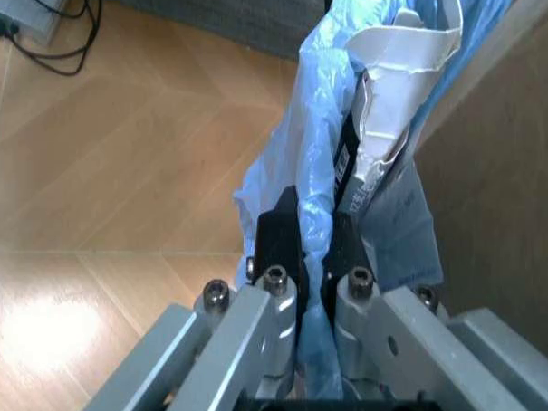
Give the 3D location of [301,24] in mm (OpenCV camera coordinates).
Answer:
(105, -518, 1120)

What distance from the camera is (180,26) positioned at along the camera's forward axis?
1.05 metres

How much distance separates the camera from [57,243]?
29.91 inches

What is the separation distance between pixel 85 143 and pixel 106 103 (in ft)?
0.37

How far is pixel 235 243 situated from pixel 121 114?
0.46 m

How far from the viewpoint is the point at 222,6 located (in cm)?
101.3

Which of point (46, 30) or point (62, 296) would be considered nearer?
point (62, 296)

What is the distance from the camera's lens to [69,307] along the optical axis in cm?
73.8

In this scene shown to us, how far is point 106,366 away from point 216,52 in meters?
0.83

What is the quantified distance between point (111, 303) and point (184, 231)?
0.778 ft

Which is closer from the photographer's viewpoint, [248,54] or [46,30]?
[46,30]

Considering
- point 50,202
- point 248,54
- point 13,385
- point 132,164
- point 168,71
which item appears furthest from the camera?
point 248,54

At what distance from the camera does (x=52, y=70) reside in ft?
2.79

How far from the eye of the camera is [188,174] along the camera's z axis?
93.6cm

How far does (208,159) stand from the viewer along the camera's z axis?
3.194 feet

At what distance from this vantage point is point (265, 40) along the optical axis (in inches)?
44.22

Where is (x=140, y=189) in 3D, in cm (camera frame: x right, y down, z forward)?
(-39.1, -3.5, 86.9)

